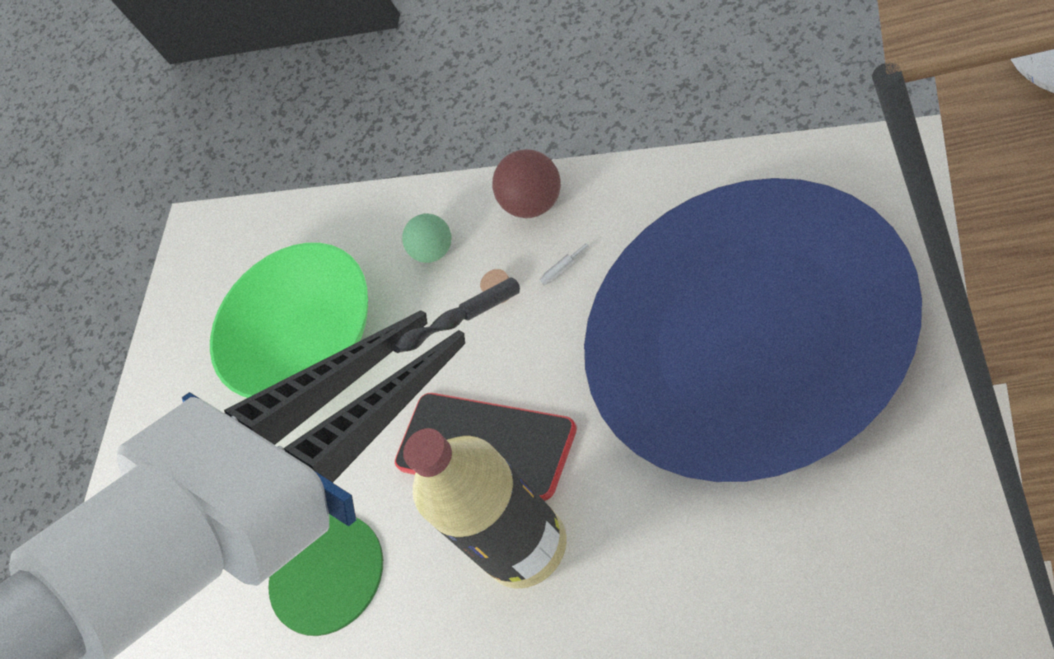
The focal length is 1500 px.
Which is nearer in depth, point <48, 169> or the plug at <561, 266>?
The plug at <561, 266>.
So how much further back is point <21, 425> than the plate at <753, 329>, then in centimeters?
136 cm.
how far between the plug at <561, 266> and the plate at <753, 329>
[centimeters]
18 cm.
